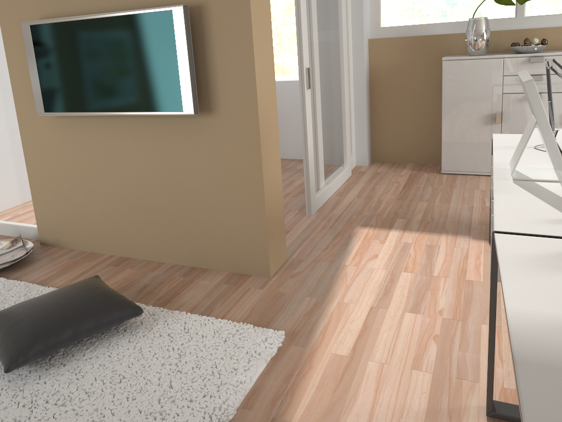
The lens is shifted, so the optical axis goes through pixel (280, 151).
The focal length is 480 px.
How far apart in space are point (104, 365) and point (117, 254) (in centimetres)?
124

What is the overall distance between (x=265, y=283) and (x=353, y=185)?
1.93 meters

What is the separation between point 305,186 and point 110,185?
1414 mm

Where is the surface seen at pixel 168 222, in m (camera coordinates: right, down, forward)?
(-0.70, 0.44, 2.99)

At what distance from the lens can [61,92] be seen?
116 inches

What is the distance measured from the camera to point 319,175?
3934mm

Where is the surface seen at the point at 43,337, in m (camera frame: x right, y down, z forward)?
(-1.00, 0.78, 2.02)

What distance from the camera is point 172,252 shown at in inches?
120

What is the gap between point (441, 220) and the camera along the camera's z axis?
3.48 metres

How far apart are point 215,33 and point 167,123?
62 cm

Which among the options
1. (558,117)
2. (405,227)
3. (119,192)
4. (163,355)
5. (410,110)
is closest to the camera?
(163,355)

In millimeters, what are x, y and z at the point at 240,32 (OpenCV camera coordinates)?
(-210, -617, 2519)

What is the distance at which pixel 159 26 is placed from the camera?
101 inches

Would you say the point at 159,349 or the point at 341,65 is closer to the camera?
the point at 159,349

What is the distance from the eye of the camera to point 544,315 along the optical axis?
1.06 meters

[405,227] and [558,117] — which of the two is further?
[558,117]

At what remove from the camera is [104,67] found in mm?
2765

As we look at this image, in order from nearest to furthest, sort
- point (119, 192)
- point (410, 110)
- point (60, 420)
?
point (60, 420), point (119, 192), point (410, 110)

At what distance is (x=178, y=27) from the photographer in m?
2.51

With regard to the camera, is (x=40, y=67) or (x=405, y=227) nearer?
(x=40, y=67)

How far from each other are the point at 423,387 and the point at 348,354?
0.34 metres

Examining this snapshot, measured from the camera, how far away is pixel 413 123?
4.99 metres

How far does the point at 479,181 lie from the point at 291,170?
72.6 inches
